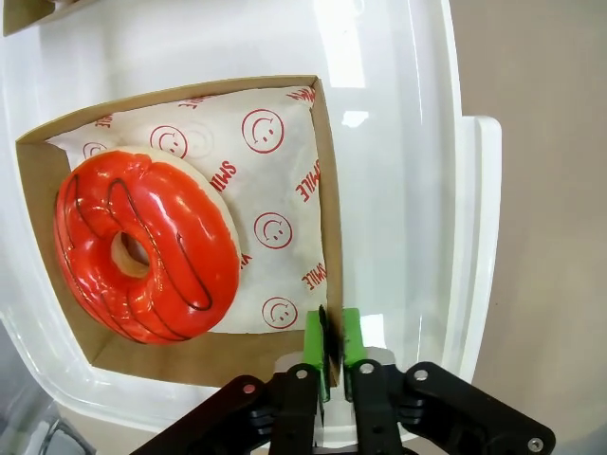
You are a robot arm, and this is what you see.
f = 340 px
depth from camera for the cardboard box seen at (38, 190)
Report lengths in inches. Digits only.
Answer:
5.1
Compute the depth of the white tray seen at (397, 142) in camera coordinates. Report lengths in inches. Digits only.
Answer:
5.2
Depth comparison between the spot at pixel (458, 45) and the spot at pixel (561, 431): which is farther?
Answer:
spot at pixel (561, 431)
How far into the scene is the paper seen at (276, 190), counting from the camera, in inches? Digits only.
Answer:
5.5
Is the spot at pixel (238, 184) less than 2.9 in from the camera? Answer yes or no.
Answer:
no
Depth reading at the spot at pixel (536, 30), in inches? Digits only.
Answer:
4.5
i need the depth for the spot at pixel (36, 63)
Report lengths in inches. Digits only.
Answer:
5.1
